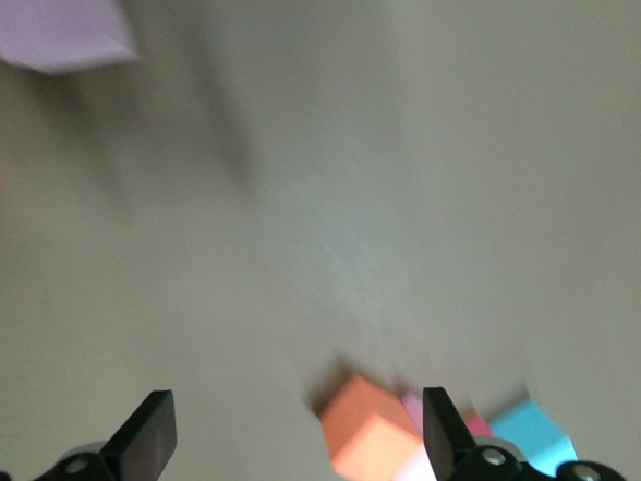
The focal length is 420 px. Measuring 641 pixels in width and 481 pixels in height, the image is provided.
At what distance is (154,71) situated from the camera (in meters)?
0.295

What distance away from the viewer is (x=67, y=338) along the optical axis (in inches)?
13.35

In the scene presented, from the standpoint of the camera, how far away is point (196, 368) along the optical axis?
368mm

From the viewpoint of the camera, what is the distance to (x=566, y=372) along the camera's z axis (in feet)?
1.468

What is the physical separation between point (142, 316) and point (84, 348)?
0.174ft

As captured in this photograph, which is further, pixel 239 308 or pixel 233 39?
pixel 239 308

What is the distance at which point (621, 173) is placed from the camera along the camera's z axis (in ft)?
1.274

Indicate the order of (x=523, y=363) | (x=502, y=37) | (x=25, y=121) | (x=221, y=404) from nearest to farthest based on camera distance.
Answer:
(x=25, y=121)
(x=502, y=37)
(x=221, y=404)
(x=523, y=363)

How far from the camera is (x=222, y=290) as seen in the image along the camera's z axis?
1.155 feet

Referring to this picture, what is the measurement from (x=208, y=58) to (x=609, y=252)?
0.410 m

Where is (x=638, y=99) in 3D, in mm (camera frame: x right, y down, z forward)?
(285, -126, 369)

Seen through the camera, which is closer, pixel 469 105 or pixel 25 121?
pixel 25 121

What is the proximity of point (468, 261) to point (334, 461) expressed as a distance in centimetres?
21.1

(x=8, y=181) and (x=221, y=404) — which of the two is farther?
(x=221, y=404)

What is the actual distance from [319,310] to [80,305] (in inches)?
7.63

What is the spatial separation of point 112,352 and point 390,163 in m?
0.278

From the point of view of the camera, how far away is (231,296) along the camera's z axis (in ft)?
1.164

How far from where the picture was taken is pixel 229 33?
0.974ft

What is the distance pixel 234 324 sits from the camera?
0.363 meters

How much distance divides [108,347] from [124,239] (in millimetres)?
95

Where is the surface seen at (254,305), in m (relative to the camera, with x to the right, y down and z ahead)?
(-0.056, 0.056, 0.361)

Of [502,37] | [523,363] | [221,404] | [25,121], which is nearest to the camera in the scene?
[25,121]

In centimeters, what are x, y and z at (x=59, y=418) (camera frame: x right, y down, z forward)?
(-22.1, 15.0, 35.8)
